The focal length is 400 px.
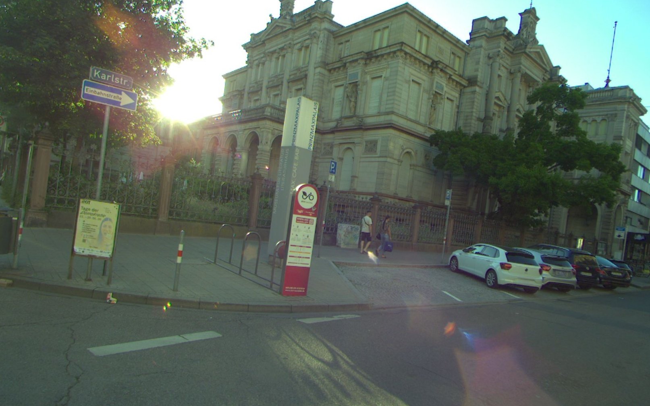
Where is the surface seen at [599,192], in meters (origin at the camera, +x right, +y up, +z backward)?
(16.39, 0.56, -24.68)

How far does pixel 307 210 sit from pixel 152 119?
9.80 meters

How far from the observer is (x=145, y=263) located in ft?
28.0

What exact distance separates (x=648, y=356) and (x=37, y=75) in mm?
15146

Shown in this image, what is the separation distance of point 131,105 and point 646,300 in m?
21.1

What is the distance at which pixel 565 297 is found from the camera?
15.4 metres

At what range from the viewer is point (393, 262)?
16157mm

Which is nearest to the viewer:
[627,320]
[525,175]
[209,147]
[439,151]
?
[627,320]

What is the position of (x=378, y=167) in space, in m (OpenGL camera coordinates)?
(3.93, 2.49, -29.47)

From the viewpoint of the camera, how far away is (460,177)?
2792cm

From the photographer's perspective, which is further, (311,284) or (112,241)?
(311,284)

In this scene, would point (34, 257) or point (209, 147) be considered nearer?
point (34, 257)

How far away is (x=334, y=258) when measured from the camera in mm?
14090

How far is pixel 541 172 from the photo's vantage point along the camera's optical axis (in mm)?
24820

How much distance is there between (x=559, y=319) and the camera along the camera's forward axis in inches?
395

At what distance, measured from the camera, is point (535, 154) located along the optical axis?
27899 mm

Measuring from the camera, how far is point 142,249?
1013 centimetres

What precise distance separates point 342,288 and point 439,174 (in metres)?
26.3

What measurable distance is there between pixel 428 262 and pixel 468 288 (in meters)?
4.57

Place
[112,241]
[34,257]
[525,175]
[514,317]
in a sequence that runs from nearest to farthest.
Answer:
[112,241] < [34,257] < [514,317] < [525,175]

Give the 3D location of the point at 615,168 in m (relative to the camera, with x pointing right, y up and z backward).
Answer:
(19.12, 2.14, -27.39)

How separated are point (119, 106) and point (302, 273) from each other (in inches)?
164
